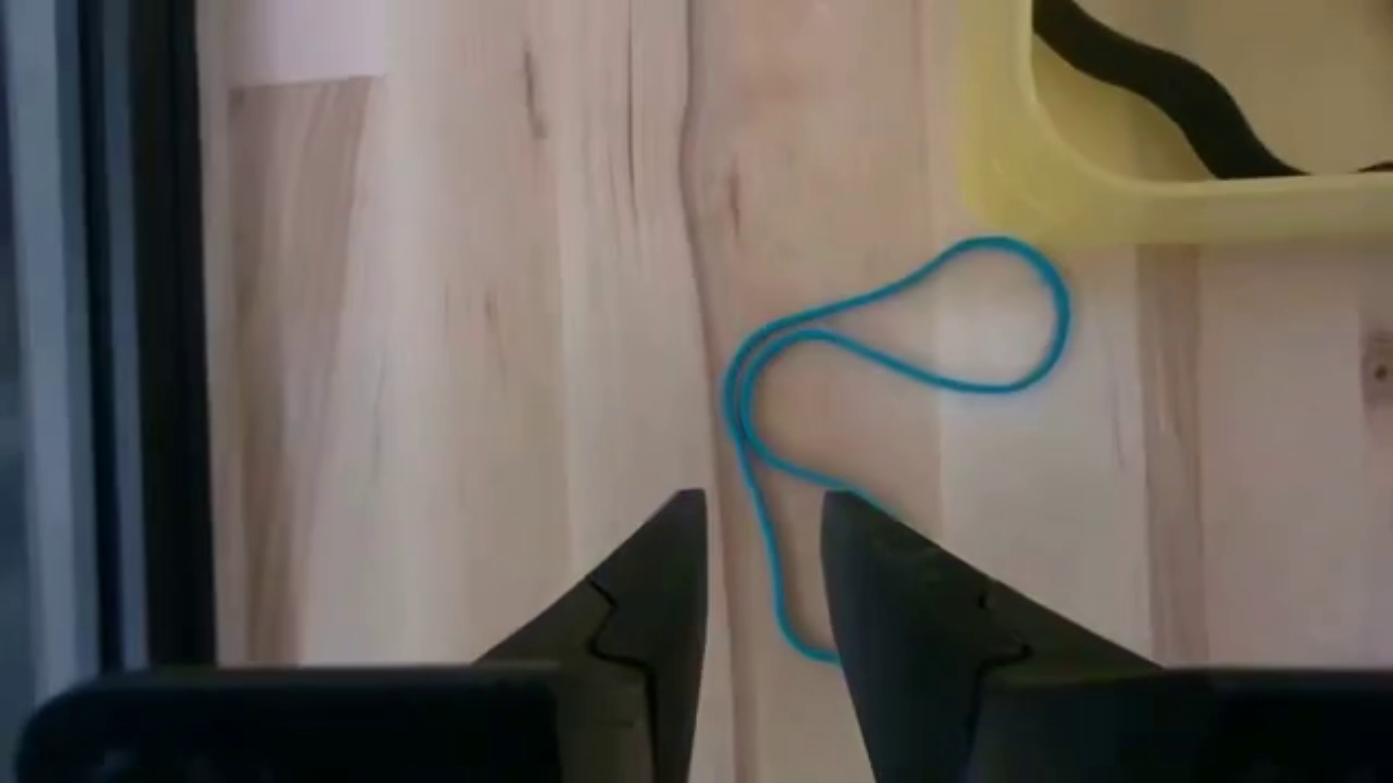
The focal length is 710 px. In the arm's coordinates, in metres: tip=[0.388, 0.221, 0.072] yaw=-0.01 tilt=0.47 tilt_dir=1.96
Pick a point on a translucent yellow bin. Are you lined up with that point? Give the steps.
Translucent yellow bin: pixel (1061, 194)
Going straight down, the gripper lands at: (793, 499)
Offset right in the image ≈ 0.058 m
Offset up in the image ≈ 0.067 m
Image right, in the arm's axes = (cos(yaw), sin(yaw)) = (cos(-0.01), sin(-0.01)) = (1.000, -0.010)
Image up, in the arm's axes = (-sin(yaw), cos(yaw)) = (0.010, 1.000)
Move = offset right × image right + offset up × image up = 0.058 × (1.000, -0.010) + 0.067 × (0.010, 1.000) = (0.059, 0.066) m
Goal = tip + move = (0.388, 0.221) + (0.059, 0.066) = (0.447, 0.287) m
Distance to move = √(0.059² + 0.066²) = 0.089 m
Lined up (within 0.02 m)? 0.089 ≥ 0.02, so no
